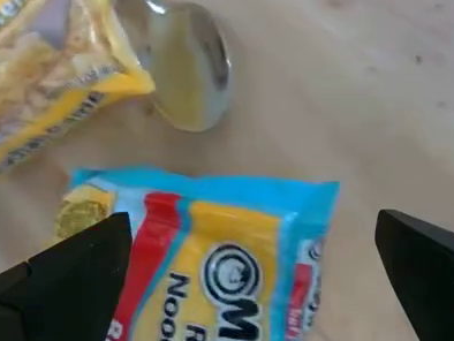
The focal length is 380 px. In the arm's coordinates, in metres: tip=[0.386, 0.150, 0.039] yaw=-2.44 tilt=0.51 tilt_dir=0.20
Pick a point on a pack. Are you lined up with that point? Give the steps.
Pack: pixel (252, 227)
Spot straight below the gripper: (274, 224)
Offset right in the picture ≈ -0.007 m
Offset up in the picture ≈ -0.002 m
Picture right, in the arm's axes = (cos(yaw), sin(yaw)) = (cos(-2.44), sin(-2.44)) = (-0.764, -0.645)
Picture up, in the arm's axes = (-sin(yaw), cos(yaw)) = (0.645, -0.764)
Move = offset right × picture right + offset up × picture up = -0.007 × (-0.764, -0.645) + (-0.002) × (0.645, -0.764) = (0.004, 0.006) m
New position = tip + move = (0.386, 0.150) + (0.004, 0.006) = (0.390, 0.156) m
Length of the move = √(0.004² + 0.006²) = 0.007 m
Lined up (within 0.02 m)? 0.007 < 0.02, so yes
